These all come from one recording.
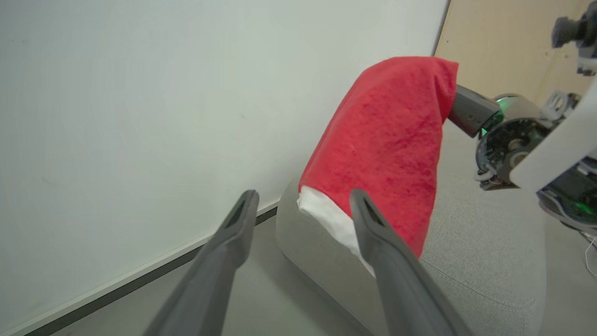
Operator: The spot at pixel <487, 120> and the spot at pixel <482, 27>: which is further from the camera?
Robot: the spot at pixel <482, 27>
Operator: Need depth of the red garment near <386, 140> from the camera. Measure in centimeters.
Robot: 17.1 cm
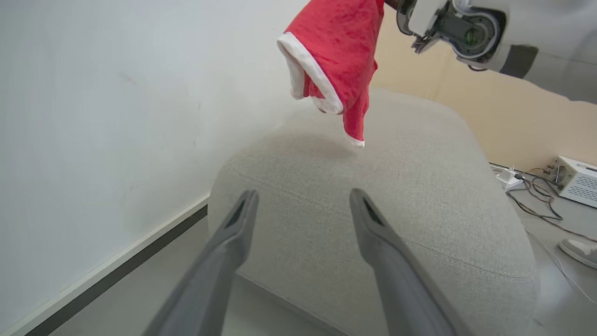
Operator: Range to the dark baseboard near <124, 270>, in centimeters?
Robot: 53.5 cm
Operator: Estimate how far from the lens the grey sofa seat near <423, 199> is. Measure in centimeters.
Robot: 35.6 cm
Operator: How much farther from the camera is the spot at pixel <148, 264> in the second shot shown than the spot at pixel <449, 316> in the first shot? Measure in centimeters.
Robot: 52.9 cm
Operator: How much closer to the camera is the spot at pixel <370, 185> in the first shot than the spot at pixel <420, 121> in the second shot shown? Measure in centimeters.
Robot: 46.6 cm
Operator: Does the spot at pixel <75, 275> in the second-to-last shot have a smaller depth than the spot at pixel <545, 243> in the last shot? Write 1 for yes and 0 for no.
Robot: 1
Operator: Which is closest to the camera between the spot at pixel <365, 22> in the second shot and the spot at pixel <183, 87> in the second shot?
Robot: the spot at pixel <365, 22> in the second shot
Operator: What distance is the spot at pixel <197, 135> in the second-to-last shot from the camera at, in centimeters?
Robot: 59.8 cm
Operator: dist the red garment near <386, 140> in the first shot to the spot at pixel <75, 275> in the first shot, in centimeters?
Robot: 73.1 cm
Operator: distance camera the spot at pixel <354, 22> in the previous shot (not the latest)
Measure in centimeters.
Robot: 84.6 cm
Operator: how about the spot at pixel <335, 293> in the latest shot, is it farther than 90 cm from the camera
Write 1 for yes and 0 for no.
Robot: 0
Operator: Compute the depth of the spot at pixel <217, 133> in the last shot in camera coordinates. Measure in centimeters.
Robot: 69.0 cm
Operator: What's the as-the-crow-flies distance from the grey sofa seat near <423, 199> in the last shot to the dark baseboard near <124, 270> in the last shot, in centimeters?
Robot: 67.1 cm
